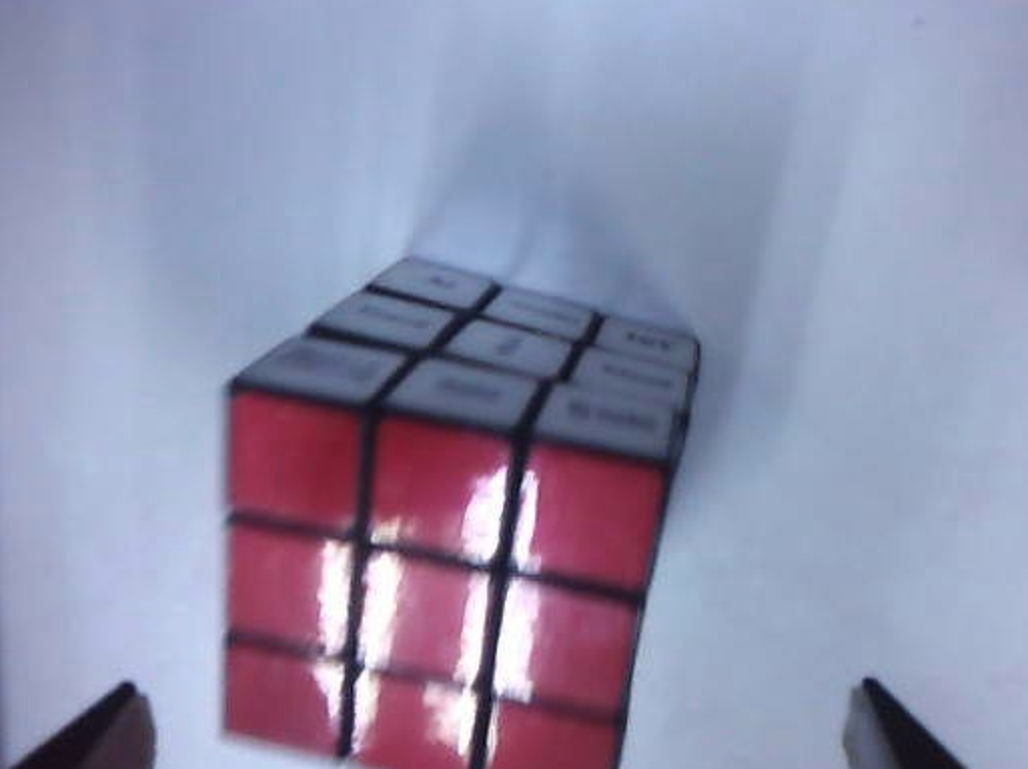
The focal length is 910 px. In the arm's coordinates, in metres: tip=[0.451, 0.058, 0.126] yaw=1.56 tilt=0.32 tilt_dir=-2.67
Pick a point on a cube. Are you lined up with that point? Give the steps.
Cube: at (449, 459)
Going straight down, the gripper lands at: (547, 578)
Error right in the image: about -0.012 m
Error up in the image: about 0.016 m
Image right, in the arm's axes = (cos(yaw), sin(yaw)) = (cos(1.56), sin(1.56)) = (0.011, 1.000)
Image up, in the arm's axes = (-sin(yaw), cos(yaw)) = (-1.000, 0.011)
Move = error right * image right + error up * image up = -0.012 * (0.011, 1.000) + 0.016 * (-1.000, 0.011) = (-0.016, -0.012) m
New position = tip + move = (0.451, 0.058) + (-0.016, -0.012) = (0.435, 0.046) m
Distance to move = sqrt((-0.016)^2 + (-0.012)^2) = 0.02000 m
Lined up (within 0.02 m)? 0.02000 >= 0.02, so no
